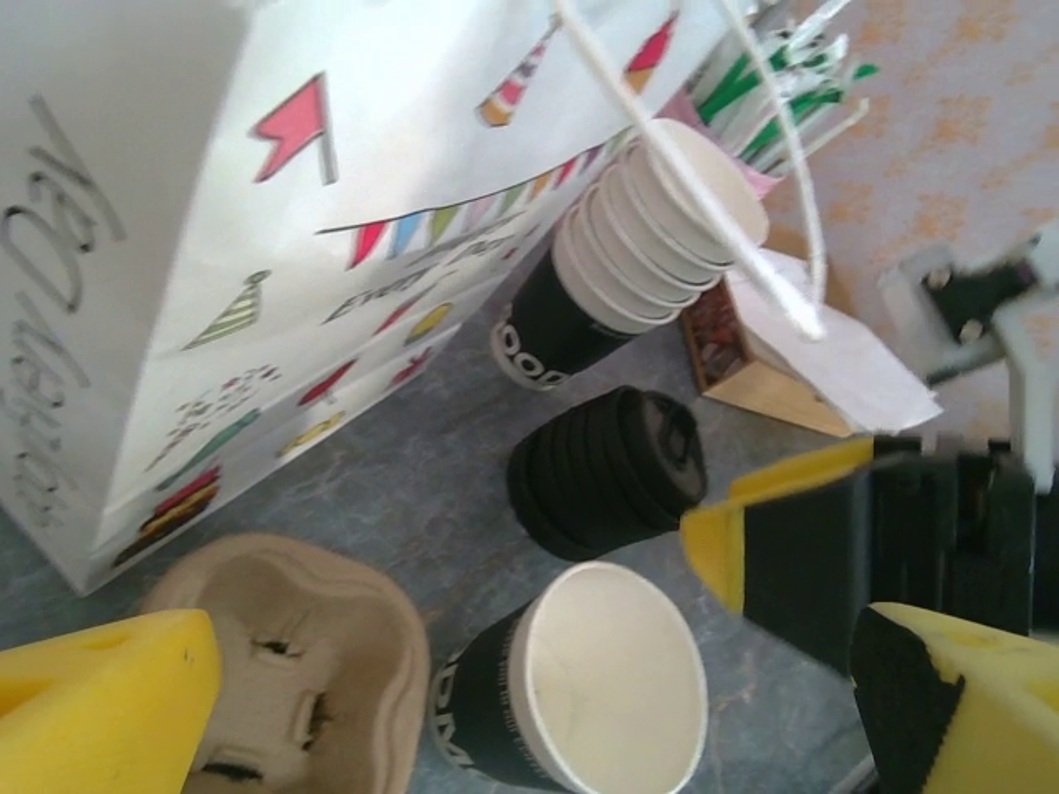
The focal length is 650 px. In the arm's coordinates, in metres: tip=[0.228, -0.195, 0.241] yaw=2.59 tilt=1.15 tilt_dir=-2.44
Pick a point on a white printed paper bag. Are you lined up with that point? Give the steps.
White printed paper bag: at (252, 189)
Where the gripper would land if lowered vertically: (217, 758)
Offset right in the image ≈ -0.053 m (as if seen from straight overhead; perspective puts the point's pixel right of the landing spot)
Offset up in the image ≈ 0.056 m
Image right, in the arm's axes = (cos(yaw), sin(yaw)) = (cos(2.59), sin(2.59)) = (-0.852, 0.524)
Image up, in the arm's axes = (-sin(yaw), cos(yaw)) = (-0.524, -0.852)
Move = offset right × image right + offset up × image up = -0.053 × (-0.852, 0.524) + 0.056 × (-0.524, -0.852) = (0.016, -0.075) m
Target = tip + move = (0.228, -0.195) + (0.016, -0.075) = (0.244, -0.270) m
Distance to move = √(0.016² + (-0.075)²) = 0.077 m
Lined up (within 0.02 m)? 0.077 ≥ 0.02, so no
